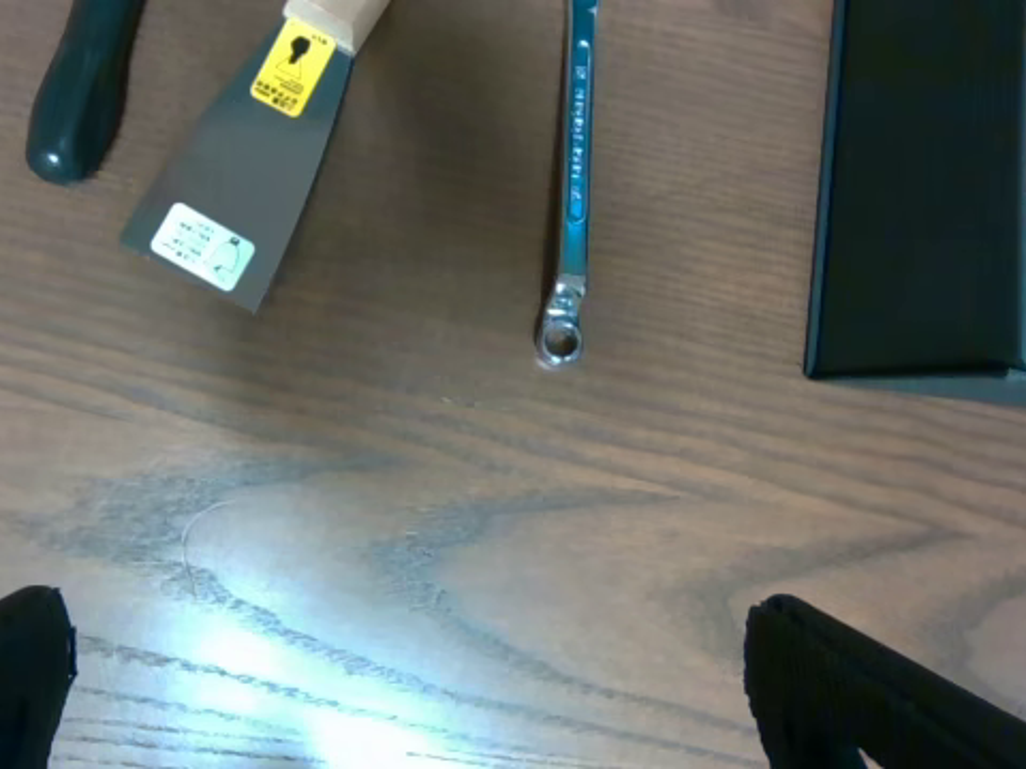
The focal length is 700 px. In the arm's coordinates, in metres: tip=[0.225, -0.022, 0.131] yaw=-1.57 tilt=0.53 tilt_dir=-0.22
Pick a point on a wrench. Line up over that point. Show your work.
Wrench: pixel (561, 323)
Where the gripper would land: (357, 507)
Gap right in the picture ≈ 0.068 m
Gap up in the picture ≈ 0.063 m
Picture right, in the arm's axes = (cos(yaw), sin(yaw)) = (cos(-1.57), sin(-1.57)) = (0.001, -1.000)
Picture up, in the arm's axes = (-sin(yaw), cos(yaw)) = (1.000, 0.001)
Move = gap right · picture right + gap up · picture up = 0.068 · (0.001, -1.000) + 0.063 · (1.000, 0.001) = (0.063, -0.068) m
New position = tip + move = (0.225, -0.022) + (0.063, -0.068) = (0.288, -0.090) m
Distance to move = √(0.063² + (-0.068)²) = 0.093 m
Lined up before moving (within 0.02 m)? 0.093 ≥ 0.02, so no
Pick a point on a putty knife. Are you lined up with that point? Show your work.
Putty knife: pixel (219, 214)
Where the gripper would land: (357, 507)
Gap right in the picture ≈ -0.047 m
Gap up in the picture ≈ 0.096 m
Picture right, in the arm's axes = (cos(yaw), sin(yaw)) = (cos(-1.57), sin(-1.57)) = (0.001, -1.000)
Picture up, in the arm's axes = (-sin(yaw), cos(yaw)) = (1.000, 0.001)
Move = gap right · picture right + gap up · picture up = -0.047 · (0.001, -1.000) + 0.096 · (1.000, 0.001) = (0.096, 0.047) m
New position = tip + move = (0.225, -0.022) + (0.096, 0.047) = (0.321, 0.025) m
Distance to move = √(0.096² + 0.047²) = 0.107 m
Lined up (within 0.02 m)? 0.107 ≥ 0.02, so no
